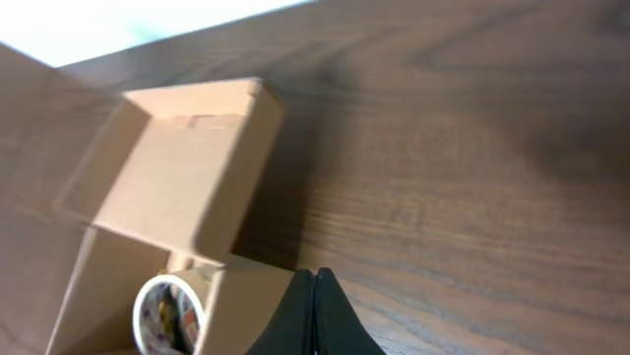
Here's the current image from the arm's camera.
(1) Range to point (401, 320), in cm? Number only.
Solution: 24.8
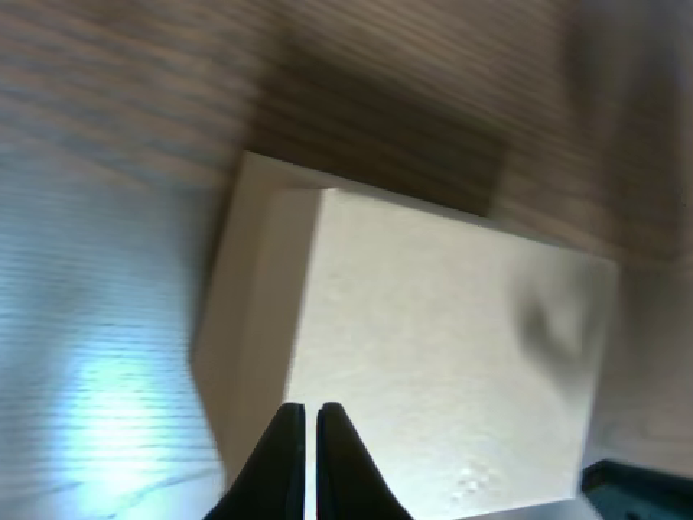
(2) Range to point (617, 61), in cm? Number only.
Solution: 36.5
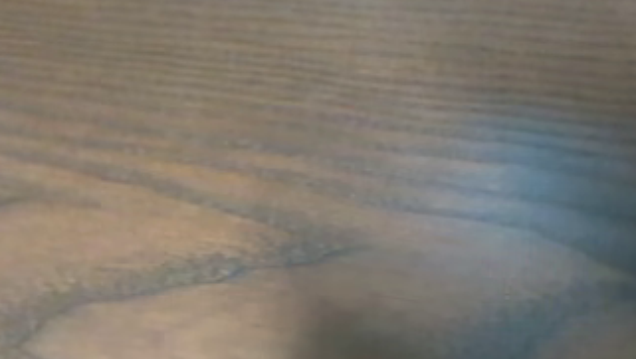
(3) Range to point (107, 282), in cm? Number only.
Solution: 19.9
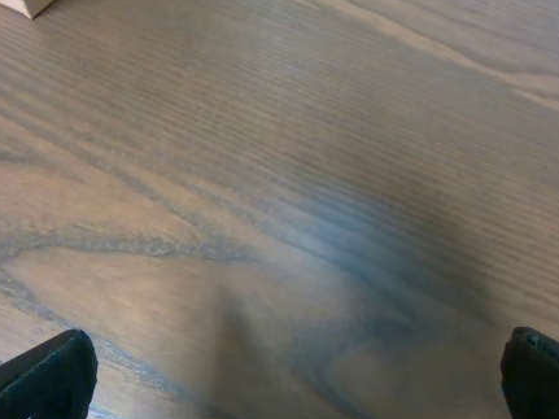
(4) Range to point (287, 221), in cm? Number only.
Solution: 20.5
